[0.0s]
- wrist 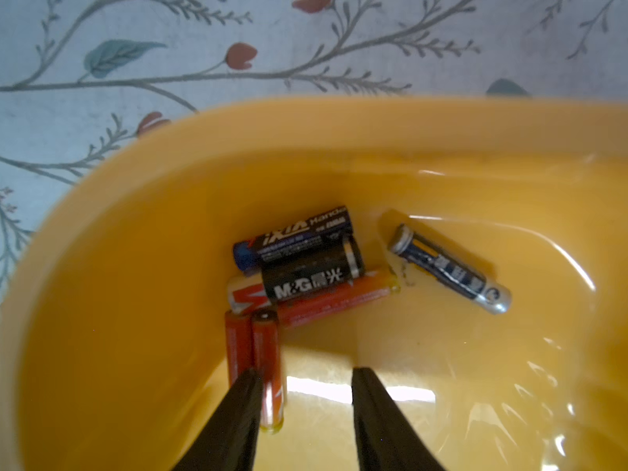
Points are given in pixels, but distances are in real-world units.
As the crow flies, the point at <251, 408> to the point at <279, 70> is 10 cm.
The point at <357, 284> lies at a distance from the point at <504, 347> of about 6 cm.
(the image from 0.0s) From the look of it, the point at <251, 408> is 8 cm from the camera.
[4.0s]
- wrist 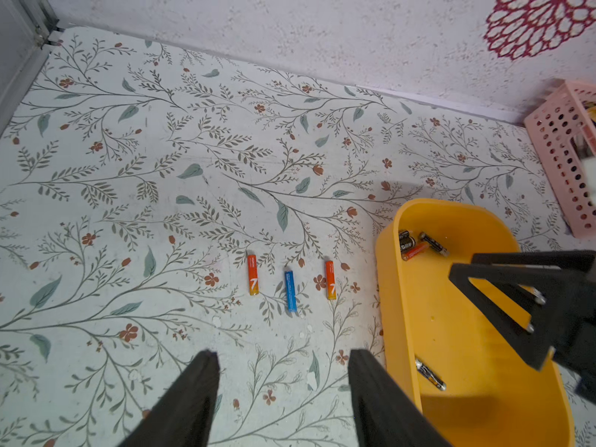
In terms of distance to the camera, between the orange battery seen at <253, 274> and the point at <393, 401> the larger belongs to the orange battery seen at <253, 274>.
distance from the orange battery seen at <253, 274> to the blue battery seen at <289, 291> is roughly 4 cm
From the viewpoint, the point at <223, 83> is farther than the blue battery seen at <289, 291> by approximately 9 cm.
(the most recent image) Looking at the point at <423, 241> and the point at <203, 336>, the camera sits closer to the point at <203, 336>.
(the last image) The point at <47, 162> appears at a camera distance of 28 cm.
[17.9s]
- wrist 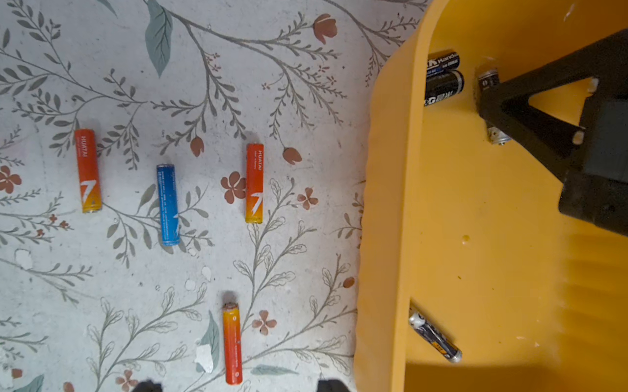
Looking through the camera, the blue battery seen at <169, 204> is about 17 cm away.
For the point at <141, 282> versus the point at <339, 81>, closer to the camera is the point at <141, 282>.
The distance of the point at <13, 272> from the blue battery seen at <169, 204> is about 10 cm.
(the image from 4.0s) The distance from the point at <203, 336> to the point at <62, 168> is 24 cm.
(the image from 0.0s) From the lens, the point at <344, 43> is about 9 cm away.
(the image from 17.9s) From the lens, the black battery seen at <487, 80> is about 23 cm away.
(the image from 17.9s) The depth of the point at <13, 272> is 16 cm.
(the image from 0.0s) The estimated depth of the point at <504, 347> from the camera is 9 cm.
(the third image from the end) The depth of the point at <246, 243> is 9 cm.
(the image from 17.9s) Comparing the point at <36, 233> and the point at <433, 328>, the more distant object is the point at <433, 328>.
